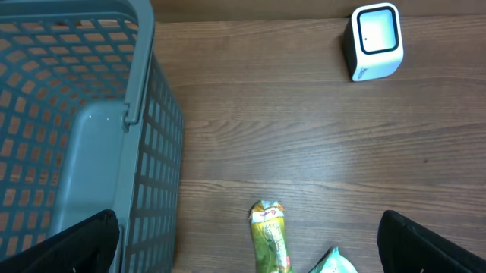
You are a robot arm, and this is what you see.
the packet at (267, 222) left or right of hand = Right.
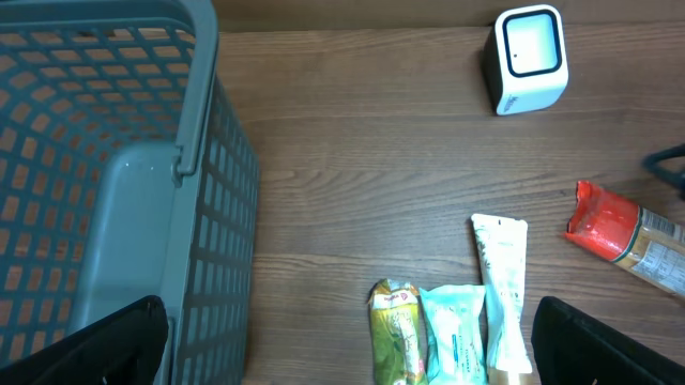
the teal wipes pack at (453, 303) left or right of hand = Right.
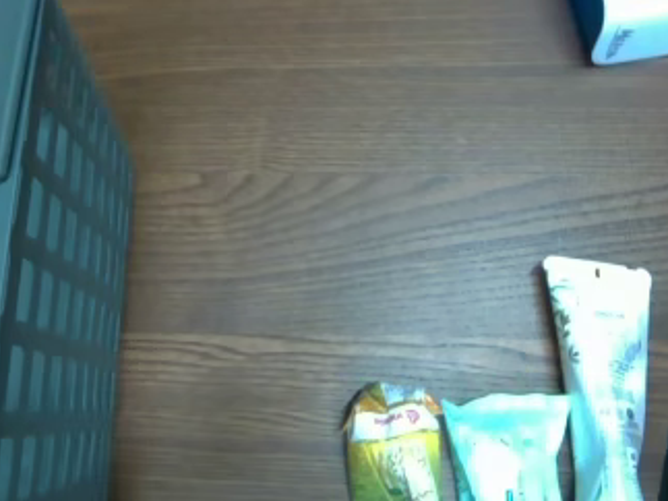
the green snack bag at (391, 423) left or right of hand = Right.
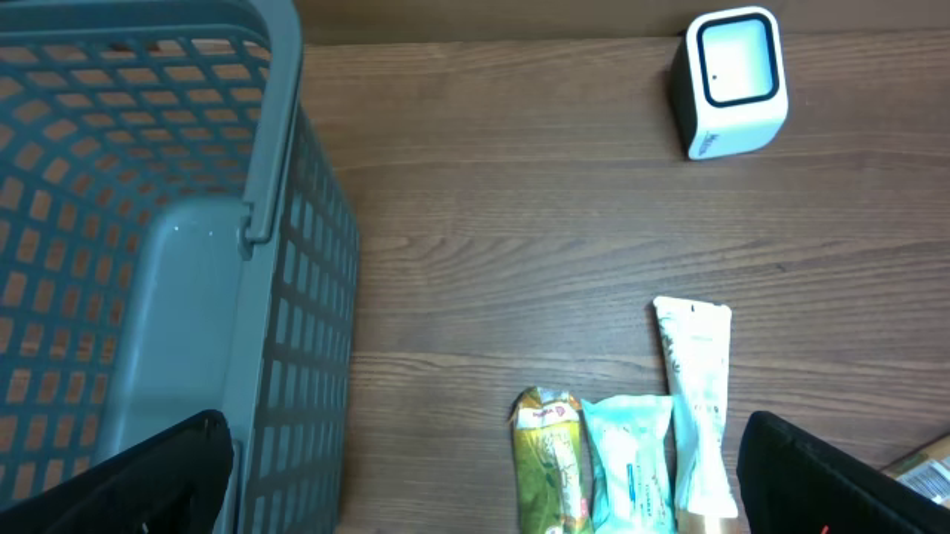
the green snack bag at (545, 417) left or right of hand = Right.
